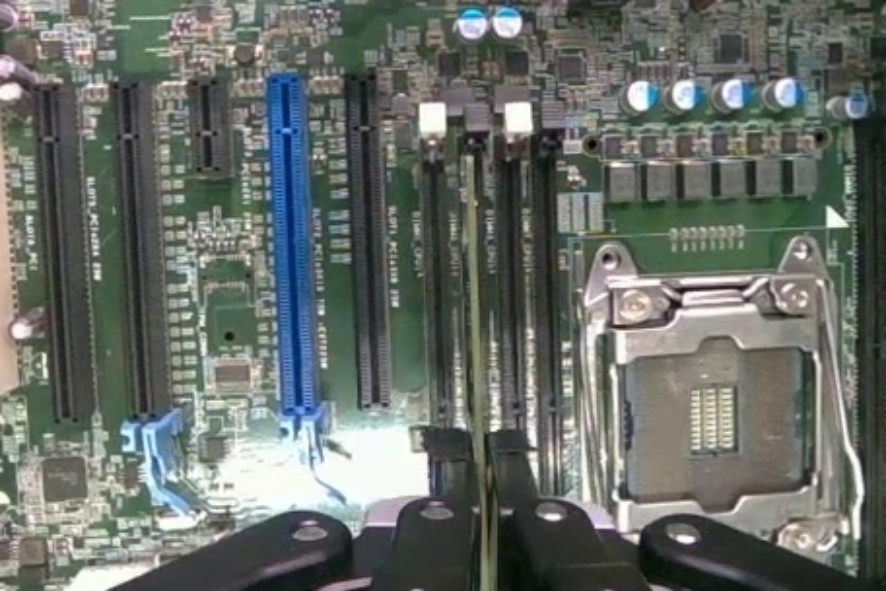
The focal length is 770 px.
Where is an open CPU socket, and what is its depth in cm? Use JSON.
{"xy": [719, 399], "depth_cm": 21.8}
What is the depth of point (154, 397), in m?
0.21
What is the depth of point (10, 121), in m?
0.20
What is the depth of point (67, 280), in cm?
20.5
